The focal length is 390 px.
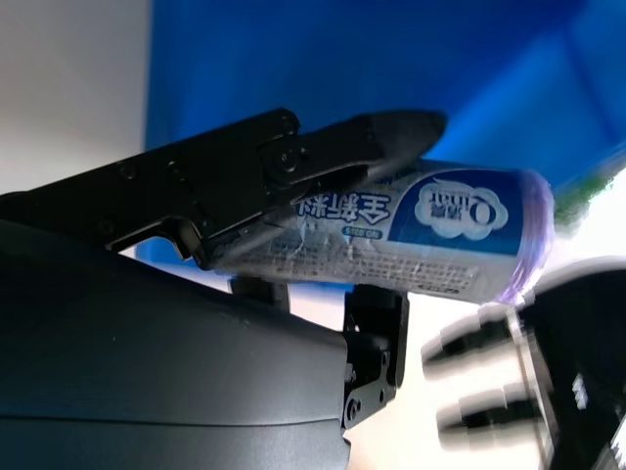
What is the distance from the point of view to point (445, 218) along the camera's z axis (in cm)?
9.7

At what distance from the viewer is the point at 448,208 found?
0.10m

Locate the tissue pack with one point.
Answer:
(430, 236)

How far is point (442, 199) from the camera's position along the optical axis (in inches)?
3.85
